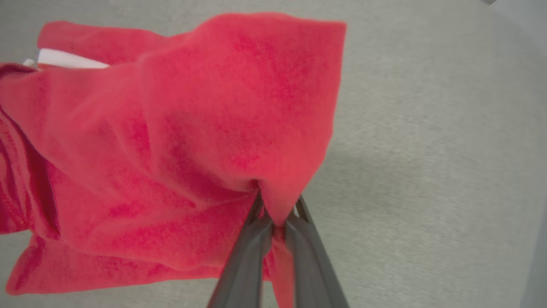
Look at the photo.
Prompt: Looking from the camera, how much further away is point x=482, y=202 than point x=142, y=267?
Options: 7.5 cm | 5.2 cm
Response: 5.2 cm

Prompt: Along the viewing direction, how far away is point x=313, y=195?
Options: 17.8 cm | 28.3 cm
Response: 17.8 cm

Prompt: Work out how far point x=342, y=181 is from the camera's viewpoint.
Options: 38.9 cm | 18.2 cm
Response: 18.2 cm

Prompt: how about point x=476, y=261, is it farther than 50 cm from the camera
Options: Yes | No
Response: No

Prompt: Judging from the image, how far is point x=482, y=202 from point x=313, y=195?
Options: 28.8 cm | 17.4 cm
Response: 17.4 cm

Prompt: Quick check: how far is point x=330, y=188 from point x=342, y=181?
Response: 1.3 cm.

